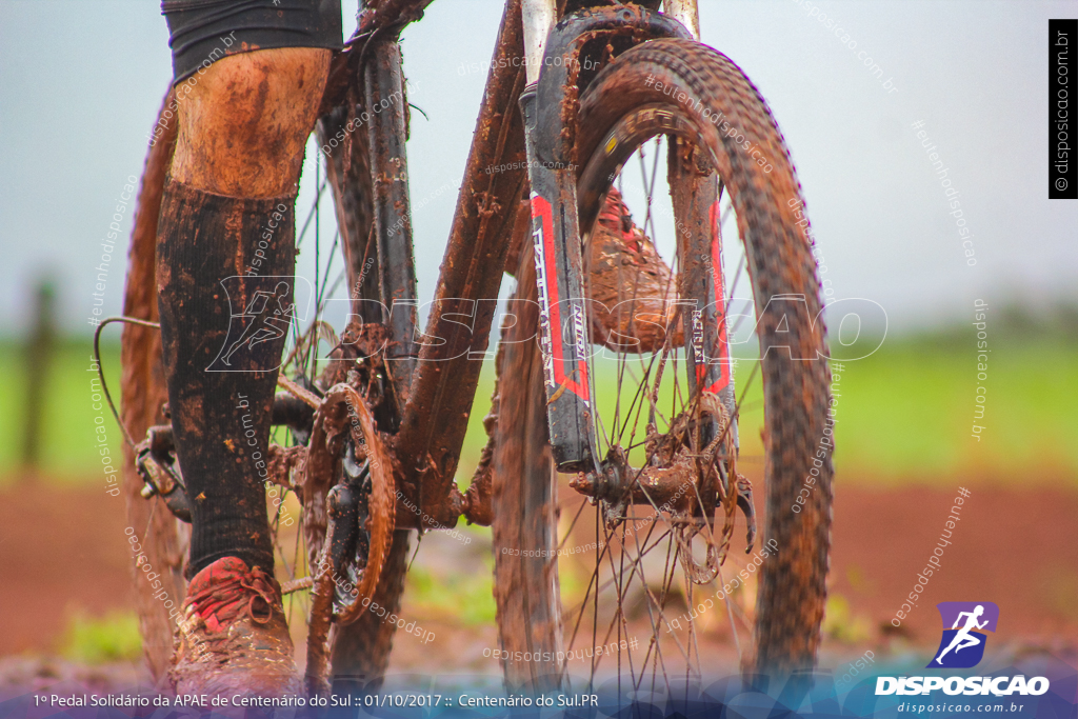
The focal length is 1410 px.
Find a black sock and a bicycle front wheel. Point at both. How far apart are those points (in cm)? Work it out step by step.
Black sock: pixel (232, 377), depth ≈ 173.4 cm
Bicycle front wheel: pixel (672, 400), depth ≈ 158.2 cm
Offset in the image plane ≈ 52.5 cm
Depth offset = 173.4 - 158.2 = 15.2 cm
Total distance = √(offset in the image plane² + depth offset²) = √(52.5² + 15.2²) = 54.7 cm
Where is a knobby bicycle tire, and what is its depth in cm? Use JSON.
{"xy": [779, 373], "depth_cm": 127.5}
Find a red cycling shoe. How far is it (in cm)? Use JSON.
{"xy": [234, 635], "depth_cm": 168.7}
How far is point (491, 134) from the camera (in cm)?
169.1
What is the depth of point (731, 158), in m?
1.32
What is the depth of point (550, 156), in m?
1.52
